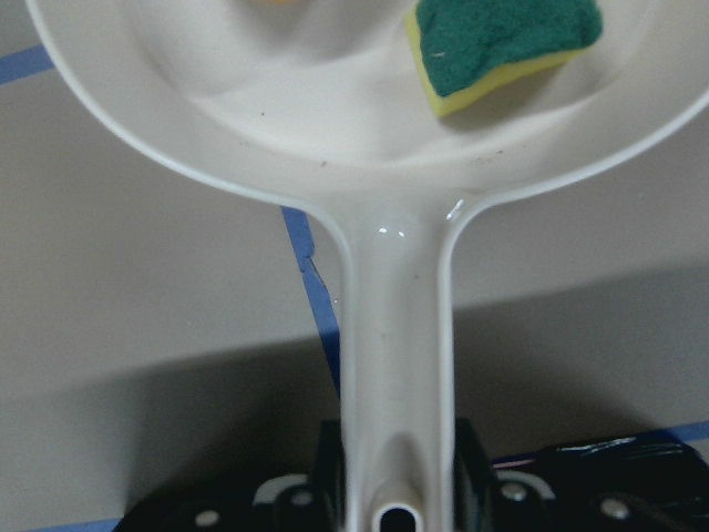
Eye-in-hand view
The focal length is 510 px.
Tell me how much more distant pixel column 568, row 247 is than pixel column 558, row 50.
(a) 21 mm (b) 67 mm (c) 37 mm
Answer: c
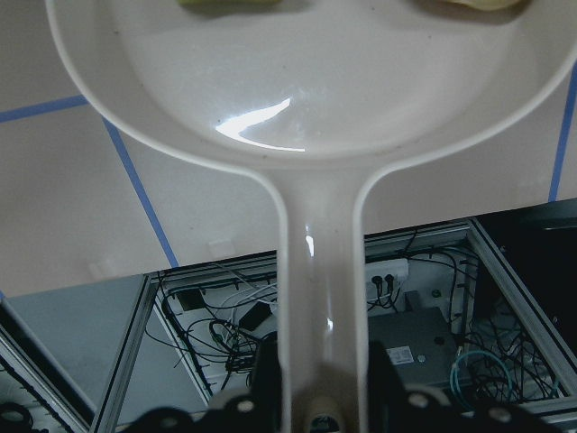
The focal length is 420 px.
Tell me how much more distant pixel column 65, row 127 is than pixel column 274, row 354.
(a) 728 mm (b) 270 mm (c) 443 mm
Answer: b
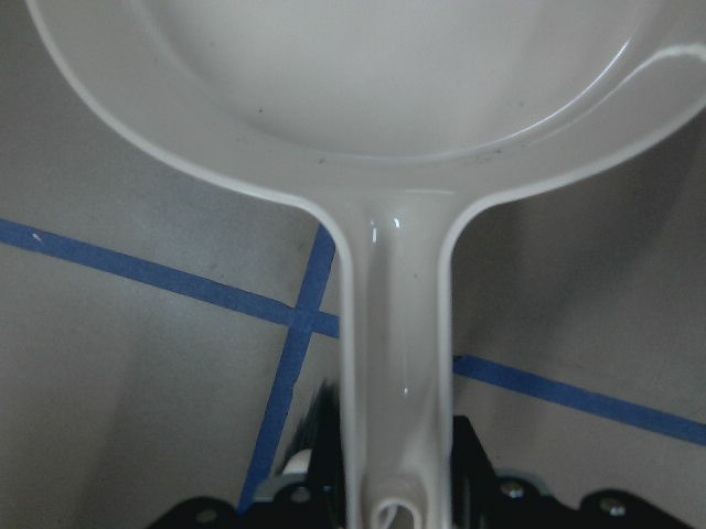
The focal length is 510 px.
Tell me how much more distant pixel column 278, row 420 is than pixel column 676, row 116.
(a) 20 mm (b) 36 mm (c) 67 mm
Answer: c
